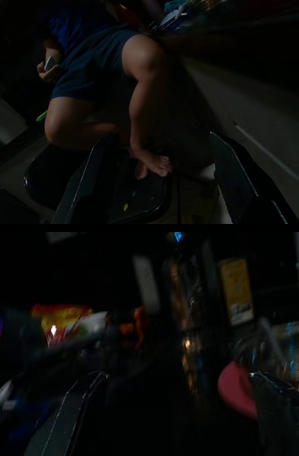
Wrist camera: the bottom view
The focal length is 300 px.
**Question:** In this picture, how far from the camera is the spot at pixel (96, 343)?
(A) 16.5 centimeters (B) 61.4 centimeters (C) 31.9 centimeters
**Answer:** (B)

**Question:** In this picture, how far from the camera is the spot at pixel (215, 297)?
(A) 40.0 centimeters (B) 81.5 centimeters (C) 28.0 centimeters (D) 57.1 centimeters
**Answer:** (D)

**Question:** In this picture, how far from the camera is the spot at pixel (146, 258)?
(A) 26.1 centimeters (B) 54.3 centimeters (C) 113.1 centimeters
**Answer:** (B)

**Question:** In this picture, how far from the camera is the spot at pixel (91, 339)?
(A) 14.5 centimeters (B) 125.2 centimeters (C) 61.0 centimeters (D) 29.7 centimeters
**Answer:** (C)

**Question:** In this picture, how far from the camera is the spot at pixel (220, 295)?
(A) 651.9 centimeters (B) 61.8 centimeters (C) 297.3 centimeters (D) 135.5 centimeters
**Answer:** (B)

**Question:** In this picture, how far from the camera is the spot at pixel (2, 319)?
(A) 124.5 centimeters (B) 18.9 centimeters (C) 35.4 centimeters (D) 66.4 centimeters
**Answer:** (D)

